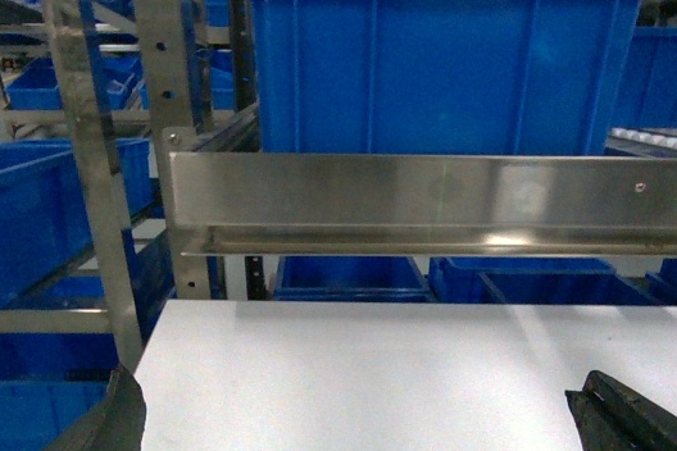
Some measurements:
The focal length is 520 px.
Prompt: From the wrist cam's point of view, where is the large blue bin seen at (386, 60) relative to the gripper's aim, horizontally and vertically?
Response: 52 mm to the right, 4 mm up.

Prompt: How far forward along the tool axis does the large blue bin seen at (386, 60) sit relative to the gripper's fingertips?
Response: Around 420 mm.

